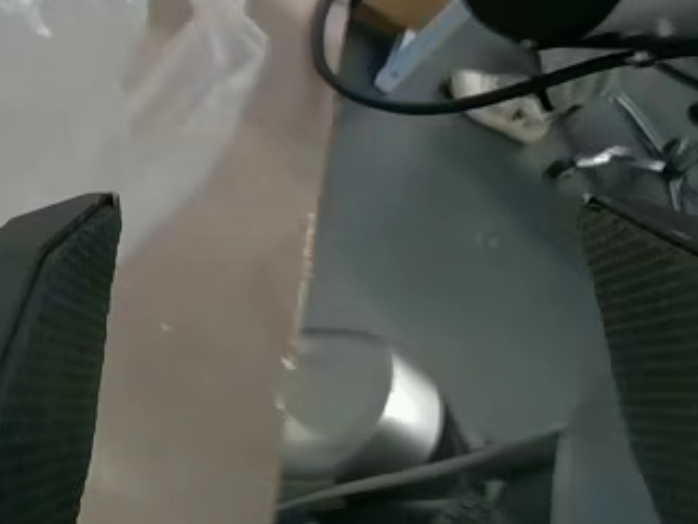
Can you tell how far the surface at (283,231) is from the camera in millimetres? Answer: about 277mm
Compare the surface at (194,268) with the surface at (64,505): which one is closer to the camera? Answer: the surface at (64,505)
Range to the surface at (18,351) in millimetres? Answer: about 66mm
From where this photo was taken, how far away is the surface at (333,427) in millimetres? Answer: about 440mm
What's the depth to the surface at (633,3) in millimetres? Answer: about 303mm
The surface at (664,370) — depth in millimetres? Answer: about 90mm
